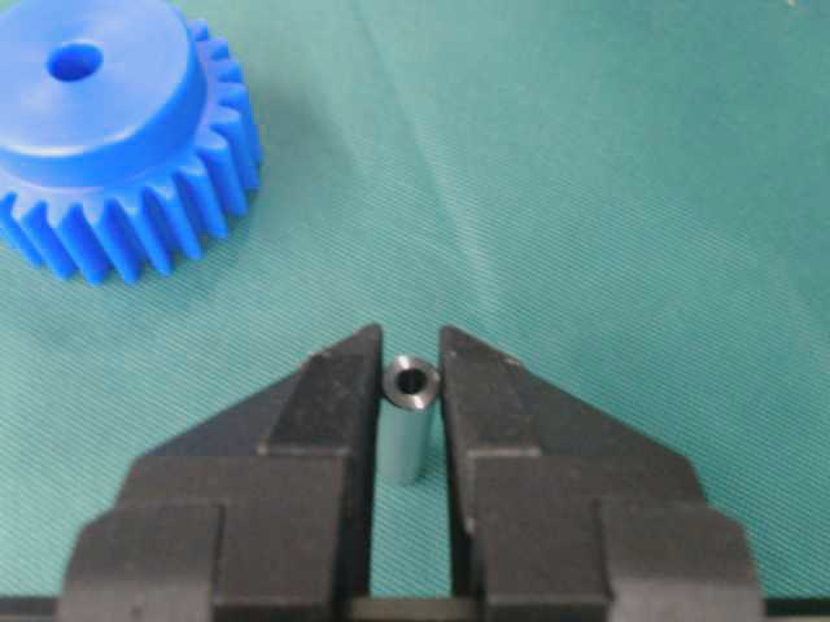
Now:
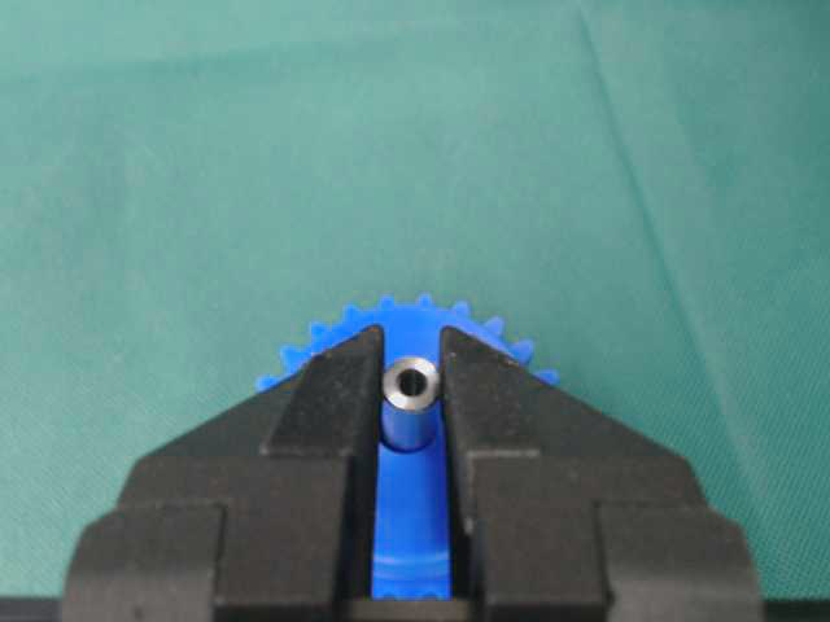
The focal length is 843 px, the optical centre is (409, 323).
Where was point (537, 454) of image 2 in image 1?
on the gripper
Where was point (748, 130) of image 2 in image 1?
out of view
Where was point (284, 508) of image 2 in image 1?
on the gripper
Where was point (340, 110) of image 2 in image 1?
out of view
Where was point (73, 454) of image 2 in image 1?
out of view
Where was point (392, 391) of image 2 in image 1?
moved
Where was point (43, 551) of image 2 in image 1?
out of view
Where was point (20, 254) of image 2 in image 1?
out of view
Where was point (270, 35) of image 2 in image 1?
out of view
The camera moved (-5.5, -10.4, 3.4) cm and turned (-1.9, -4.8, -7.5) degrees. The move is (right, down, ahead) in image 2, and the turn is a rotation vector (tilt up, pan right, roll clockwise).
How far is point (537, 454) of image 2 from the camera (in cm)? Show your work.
Match in image 1: it moves with the camera, so can't triangulate
Depth ≈ 9.7 cm
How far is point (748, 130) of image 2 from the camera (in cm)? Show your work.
Match in image 1: out of view, so can't triangulate
Depth ≈ 26.8 cm
